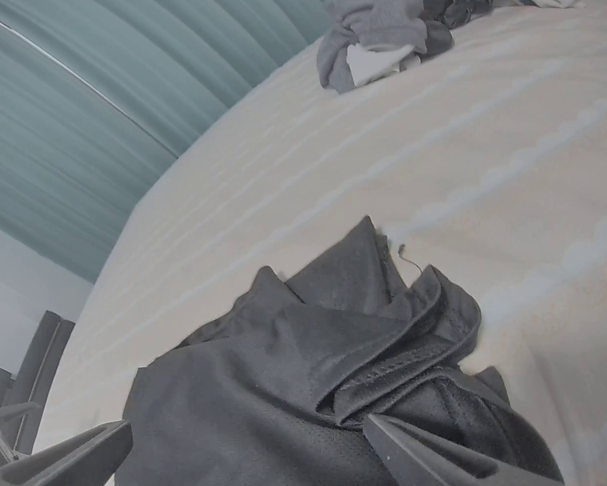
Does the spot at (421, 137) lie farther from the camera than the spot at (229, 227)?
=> No
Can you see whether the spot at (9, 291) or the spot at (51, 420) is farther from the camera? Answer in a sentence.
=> The spot at (9, 291) is the farther one.
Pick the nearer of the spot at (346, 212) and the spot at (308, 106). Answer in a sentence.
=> The spot at (346, 212) is closer.
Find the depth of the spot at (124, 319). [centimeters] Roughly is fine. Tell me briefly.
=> Somewhere near 37 centimeters.
